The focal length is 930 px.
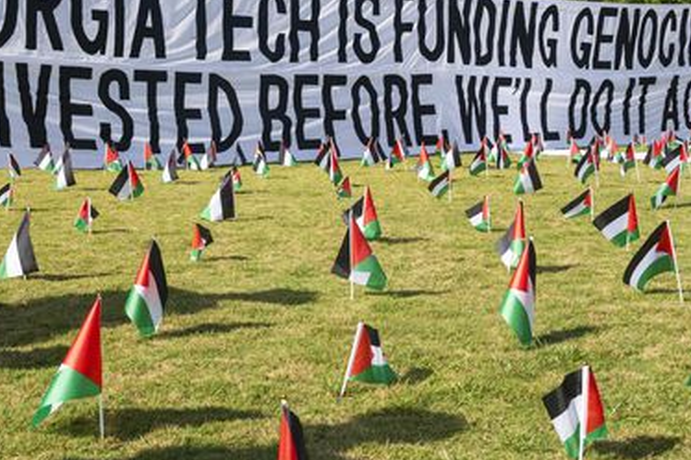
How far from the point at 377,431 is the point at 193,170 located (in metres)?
11.2

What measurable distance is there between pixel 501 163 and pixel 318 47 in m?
4.90

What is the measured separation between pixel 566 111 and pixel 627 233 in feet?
49.0

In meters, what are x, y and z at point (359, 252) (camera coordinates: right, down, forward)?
(0.08, 0.14, 5.62)

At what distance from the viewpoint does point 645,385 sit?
4.33m

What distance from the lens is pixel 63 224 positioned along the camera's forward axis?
8673 mm

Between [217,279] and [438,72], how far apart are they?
13.6 meters

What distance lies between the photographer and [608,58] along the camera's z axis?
2170 cm

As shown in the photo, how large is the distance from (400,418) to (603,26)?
1929 cm

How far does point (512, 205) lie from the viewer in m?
10.4

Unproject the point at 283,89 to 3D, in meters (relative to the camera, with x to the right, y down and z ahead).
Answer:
(-1.16, -2.58, 17.22)

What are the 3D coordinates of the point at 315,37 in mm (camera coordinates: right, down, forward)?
(-595, -3587, 17609)

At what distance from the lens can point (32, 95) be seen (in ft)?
47.3

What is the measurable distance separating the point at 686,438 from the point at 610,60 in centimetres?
1919

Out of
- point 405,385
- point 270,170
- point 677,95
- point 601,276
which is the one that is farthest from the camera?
point 677,95

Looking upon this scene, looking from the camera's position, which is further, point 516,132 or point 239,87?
point 516,132

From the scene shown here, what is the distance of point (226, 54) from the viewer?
16.5 m

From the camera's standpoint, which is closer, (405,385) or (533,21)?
(405,385)

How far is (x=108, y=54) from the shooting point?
15198mm

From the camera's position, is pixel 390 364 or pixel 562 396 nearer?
pixel 562 396

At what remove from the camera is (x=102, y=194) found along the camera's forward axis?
11.2 meters

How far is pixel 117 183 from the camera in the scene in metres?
9.82

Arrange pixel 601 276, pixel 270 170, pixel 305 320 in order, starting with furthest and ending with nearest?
pixel 270 170 > pixel 601 276 > pixel 305 320
